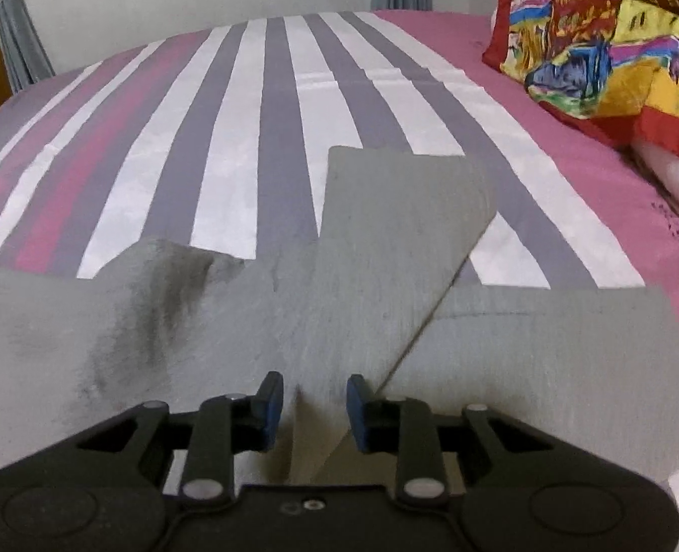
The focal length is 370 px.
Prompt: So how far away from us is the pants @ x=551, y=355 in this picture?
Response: ~207 millimetres

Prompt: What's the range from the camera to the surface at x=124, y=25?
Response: ~1249 millimetres

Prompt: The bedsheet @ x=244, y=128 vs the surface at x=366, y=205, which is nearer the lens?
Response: the surface at x=366, y=205

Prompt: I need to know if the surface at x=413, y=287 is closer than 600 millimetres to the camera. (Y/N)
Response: Y

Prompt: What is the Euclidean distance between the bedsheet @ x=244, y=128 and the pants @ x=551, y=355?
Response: ~379 millimetres

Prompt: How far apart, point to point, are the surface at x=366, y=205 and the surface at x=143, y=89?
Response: ~529 millimetres

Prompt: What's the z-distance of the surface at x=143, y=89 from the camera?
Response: ~546 millimetres

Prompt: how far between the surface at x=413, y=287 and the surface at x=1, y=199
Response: ~550 millimetres

